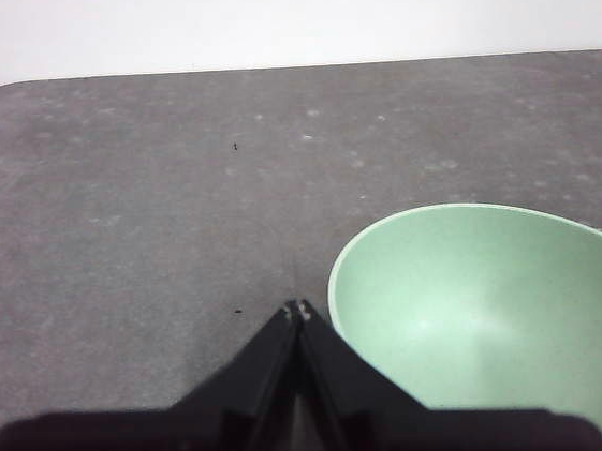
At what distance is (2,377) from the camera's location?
0.27 meters

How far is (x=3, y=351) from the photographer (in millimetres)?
285

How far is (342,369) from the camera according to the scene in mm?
92

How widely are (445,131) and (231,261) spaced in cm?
31.3

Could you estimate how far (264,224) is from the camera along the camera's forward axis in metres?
0.39

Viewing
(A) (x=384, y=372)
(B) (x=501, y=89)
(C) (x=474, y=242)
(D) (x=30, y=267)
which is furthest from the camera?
(B) (x=501, y=89)

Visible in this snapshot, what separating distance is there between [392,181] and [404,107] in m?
0.20

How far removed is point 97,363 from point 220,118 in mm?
378

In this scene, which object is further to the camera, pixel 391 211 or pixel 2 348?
pixel 391 211

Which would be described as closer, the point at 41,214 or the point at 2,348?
the point at 2,348

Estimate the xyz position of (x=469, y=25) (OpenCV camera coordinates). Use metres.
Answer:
(0.266, -0.317, 0.770)

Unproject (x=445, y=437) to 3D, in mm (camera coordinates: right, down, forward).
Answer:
(16, 23, 54)

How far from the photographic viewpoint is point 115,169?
1.568ft

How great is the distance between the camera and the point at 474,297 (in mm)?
272

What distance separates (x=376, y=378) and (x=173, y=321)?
0.771 ft

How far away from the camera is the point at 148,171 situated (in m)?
0.47

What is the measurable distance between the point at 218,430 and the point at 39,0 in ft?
2.58

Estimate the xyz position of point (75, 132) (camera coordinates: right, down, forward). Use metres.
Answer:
(-0.259, -0.108, 0.560)

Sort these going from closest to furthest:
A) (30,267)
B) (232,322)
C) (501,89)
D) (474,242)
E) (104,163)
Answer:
(474,242), (232,322), (30,267), (104,163), (501,89)

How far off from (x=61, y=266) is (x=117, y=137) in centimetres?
23.5

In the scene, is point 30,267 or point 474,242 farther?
point 30,267

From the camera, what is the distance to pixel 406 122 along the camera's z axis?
566 millimetres

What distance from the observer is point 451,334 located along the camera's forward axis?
0.27m
